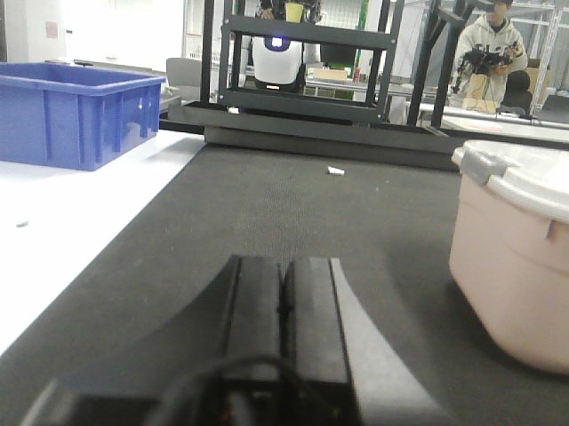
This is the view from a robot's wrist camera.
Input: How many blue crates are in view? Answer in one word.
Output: One
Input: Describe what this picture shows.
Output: A gripper points across a dark mat on a white table, with a blue crate on the left, a pinkish container with a white rim on the right, and a black frame and a person in the background.
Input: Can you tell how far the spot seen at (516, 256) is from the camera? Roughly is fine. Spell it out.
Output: Thirty-four centimetres
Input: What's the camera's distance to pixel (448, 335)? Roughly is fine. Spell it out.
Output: Thirty-nine centimetres
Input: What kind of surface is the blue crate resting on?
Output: A white surface
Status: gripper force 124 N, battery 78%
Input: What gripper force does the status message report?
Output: The reported gripper force is 124 N.
